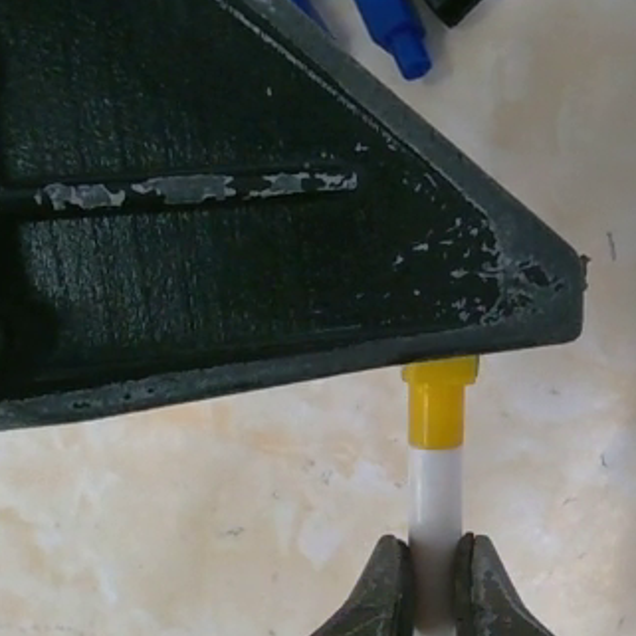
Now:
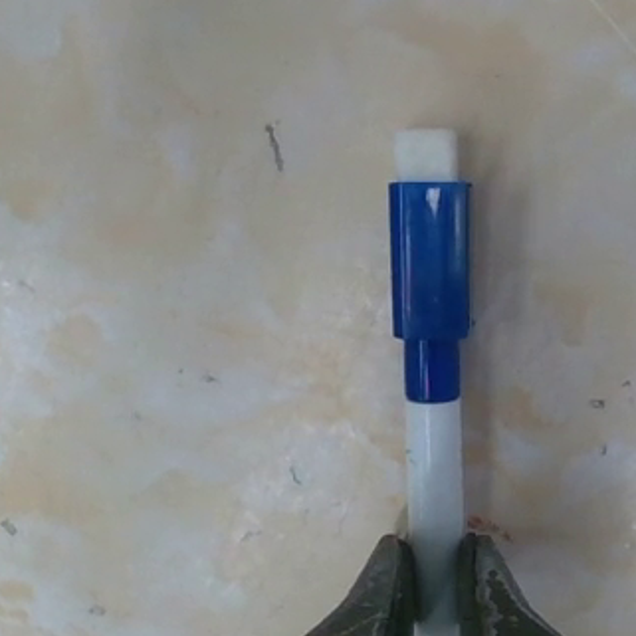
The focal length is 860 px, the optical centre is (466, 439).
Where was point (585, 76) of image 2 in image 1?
out of view
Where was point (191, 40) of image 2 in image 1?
[566, 182]
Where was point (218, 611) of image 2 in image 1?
[540, 553]
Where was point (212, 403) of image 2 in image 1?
[554, 408]
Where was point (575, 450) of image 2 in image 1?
out of view
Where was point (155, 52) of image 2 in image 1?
[544, 190]
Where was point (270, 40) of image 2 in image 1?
[615, 181]
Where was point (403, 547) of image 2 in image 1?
on the gripper
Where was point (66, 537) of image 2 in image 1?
hidden
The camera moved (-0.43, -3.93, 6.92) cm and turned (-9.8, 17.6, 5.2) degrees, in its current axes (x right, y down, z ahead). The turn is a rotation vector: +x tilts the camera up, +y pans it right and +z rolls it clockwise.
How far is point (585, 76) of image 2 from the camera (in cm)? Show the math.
Match in image 1: out of view, so can't triangulate
Depth ≈ 13.1 cm
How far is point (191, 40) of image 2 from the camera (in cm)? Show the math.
Match in image 1: (566, 182)
Lens distortion: small
With the camera's turn undone = (566, 182) rotated by (9.8, -17.6, -5.2) degrees = (263, 8)
Shift in x = 263 - 191 = 72 px
Pixels from centre = 263 - 466 = -203 px
Depth = (focal length * move right - pixels from centre * move ahead) / shift = (860 * (-0.43) - (-203) * 6.92) / 72 = (-369.8 - (-1404.76)) / 72 = 1034.96 / 72 = 14.4 cm
